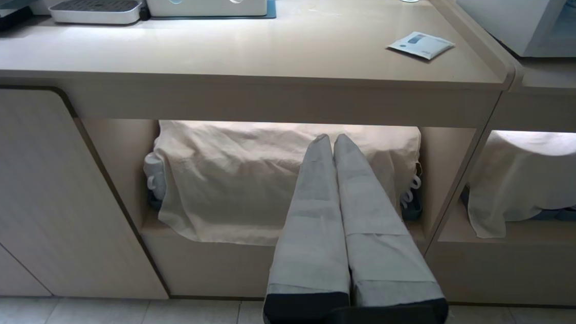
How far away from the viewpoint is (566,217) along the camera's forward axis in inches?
37.60

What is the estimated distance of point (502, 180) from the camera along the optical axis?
0.89 m

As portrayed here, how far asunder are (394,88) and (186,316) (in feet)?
3.41

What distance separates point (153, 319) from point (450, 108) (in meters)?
1.15

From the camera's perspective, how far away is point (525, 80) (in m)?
0.59

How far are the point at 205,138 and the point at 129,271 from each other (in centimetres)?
50.8

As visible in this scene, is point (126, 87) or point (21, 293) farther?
point (21, 293)

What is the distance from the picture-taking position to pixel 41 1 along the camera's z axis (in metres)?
0.80

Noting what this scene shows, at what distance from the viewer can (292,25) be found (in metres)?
0.78

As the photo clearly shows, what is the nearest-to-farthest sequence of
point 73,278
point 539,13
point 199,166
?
point 539,13 < point 199,166 < point 73,278

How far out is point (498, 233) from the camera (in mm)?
927

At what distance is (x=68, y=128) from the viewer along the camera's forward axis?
2.273 feet

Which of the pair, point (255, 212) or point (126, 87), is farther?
point (255, 212)

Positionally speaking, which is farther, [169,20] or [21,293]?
[21,293]

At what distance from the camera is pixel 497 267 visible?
995 mm

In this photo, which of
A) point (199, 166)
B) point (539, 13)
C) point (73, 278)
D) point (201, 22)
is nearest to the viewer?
point (539, 13)

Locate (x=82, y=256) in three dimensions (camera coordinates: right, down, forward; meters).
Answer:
(-0.619, 0.285, 1.026)

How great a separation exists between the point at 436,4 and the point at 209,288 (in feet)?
3.70

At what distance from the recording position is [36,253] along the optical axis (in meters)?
1.03

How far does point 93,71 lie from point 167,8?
282mm

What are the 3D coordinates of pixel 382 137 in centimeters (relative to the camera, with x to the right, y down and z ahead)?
(25.6, -6.5, 89.5)

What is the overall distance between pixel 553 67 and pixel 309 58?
18.68 inches

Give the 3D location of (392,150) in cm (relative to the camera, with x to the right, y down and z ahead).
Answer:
(27.7, -2.9, 87.4)
